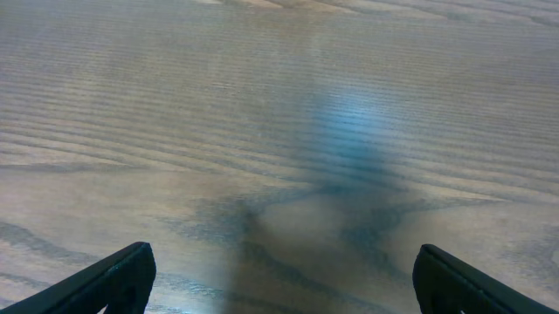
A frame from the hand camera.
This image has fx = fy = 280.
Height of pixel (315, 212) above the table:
0.0 cm
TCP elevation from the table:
8.9 cm
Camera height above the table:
19.0 cm
